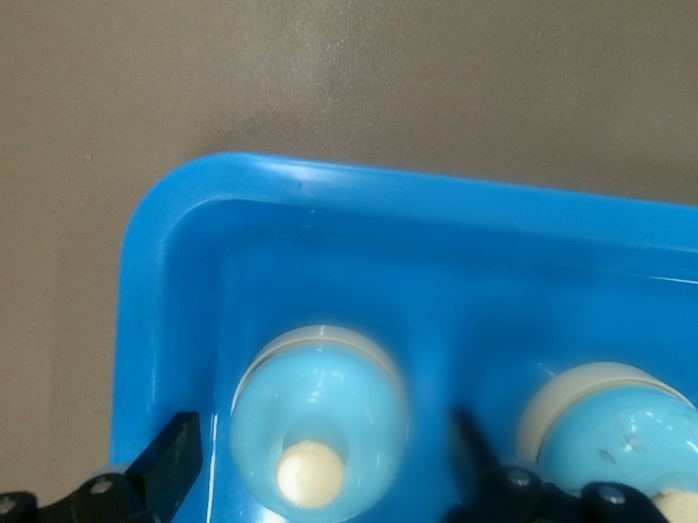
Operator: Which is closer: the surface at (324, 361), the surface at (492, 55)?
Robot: The surface at (324, 361) is nearer the lens.
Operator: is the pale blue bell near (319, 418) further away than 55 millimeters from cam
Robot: Yes
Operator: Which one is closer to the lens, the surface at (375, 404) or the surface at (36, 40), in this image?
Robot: The surface at (375, 404) is closer to the camera.
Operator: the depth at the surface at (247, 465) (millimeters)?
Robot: I'd estimate 126 millimeters.
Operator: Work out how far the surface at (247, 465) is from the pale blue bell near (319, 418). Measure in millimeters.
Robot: About 28 millimeters apart.
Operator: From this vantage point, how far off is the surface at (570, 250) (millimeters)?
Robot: Roughly 136 millimeters.
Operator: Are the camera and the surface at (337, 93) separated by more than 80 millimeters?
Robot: Yes
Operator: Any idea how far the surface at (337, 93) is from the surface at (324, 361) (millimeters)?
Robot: I'd say 93 millimeters.
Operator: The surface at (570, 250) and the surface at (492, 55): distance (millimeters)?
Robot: Somewhere around 74 millimeters.
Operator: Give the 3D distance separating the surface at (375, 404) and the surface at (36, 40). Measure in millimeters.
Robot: I'd say 172 millimeters.
